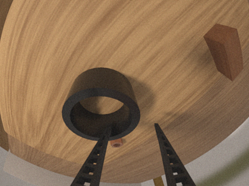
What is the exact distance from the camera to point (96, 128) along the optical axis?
0.165 m

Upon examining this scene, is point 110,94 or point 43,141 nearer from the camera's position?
point 110,94

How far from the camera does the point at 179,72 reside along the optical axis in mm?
161

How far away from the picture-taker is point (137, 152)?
0.309 meters

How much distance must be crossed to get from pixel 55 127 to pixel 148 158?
0.330 meters

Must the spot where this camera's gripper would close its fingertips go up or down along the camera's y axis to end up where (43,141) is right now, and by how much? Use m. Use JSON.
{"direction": "down", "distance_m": 0.081}

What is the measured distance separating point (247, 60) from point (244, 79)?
70mm

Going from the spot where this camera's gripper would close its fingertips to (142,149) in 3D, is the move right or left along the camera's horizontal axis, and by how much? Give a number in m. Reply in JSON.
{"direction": "right", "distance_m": 0.039}

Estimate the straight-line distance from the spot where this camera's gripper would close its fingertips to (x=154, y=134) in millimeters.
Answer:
123

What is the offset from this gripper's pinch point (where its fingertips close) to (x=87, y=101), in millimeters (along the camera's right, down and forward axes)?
(-71, -35, 6)

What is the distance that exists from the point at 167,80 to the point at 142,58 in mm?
57

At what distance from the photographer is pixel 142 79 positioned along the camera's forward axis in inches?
6.31

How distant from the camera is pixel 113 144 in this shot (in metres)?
0.232

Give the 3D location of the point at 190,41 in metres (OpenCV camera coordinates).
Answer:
(0.093, -0.074, 0.132)

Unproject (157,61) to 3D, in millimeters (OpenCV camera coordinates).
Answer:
(44, -43, 147)

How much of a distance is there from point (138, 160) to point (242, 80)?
43.8cm

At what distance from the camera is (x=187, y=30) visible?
0.121 meters

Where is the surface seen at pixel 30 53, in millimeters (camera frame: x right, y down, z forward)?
(-130, -53, 112)

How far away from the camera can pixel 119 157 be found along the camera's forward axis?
0.317 m

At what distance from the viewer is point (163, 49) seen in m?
0.137

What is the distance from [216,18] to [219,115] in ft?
1.004

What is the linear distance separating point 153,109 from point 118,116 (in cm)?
6.8

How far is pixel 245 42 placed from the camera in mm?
129

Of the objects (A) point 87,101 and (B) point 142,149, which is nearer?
(A) point 87,101
